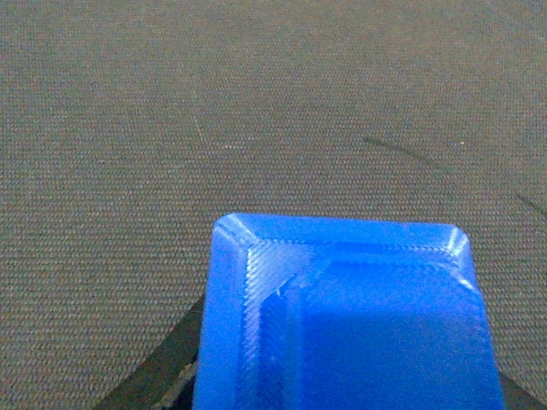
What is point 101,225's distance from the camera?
130 mm

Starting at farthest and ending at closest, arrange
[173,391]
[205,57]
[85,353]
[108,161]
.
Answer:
[205,57]
[108,161]
[85,353]
[173,391]

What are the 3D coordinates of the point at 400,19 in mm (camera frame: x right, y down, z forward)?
(69, -113, 199)

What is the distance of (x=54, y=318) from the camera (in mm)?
114

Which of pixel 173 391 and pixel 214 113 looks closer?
pixel 173 391

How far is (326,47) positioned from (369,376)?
0.567ft

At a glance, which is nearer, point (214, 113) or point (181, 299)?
point (181, 299)

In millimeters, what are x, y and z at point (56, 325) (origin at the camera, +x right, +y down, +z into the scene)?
(-74, 37, 113)

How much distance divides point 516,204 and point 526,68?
3.63 inches

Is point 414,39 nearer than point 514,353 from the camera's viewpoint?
No

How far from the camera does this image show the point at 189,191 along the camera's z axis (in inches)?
5.44

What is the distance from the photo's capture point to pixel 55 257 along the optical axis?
12.4cm

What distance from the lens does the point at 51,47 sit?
0.173 meters

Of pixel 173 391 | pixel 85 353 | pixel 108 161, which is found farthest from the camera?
pixel 108 161

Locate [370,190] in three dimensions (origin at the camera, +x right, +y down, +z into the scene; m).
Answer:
(0.037, -0.009, 0.142)

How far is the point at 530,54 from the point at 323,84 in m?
0.122

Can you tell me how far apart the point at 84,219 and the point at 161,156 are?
0.128ft

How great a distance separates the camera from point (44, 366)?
0.107 m

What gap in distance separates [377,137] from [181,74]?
99 millimetres

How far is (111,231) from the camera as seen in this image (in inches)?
5.09

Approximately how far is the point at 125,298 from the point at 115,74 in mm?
111

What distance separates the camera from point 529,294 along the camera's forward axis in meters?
0.125

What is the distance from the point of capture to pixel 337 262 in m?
0.062
